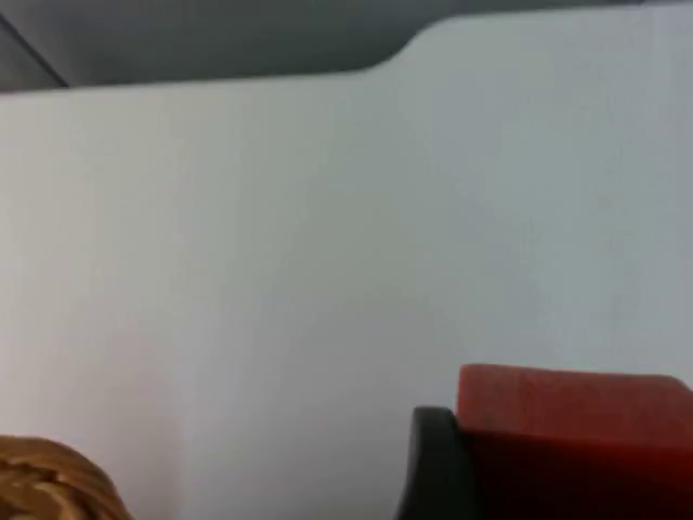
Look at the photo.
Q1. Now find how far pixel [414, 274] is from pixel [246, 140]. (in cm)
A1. 13.3 centimeters

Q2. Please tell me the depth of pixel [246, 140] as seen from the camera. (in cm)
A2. 40.5 centimeters

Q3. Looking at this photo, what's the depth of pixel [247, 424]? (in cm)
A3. 36.1 centimeters

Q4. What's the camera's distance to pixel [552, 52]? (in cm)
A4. 39.6 centimeters

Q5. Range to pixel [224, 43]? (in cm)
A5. 45.6 centimeters

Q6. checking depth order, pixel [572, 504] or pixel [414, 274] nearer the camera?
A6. pixel [572, 504]

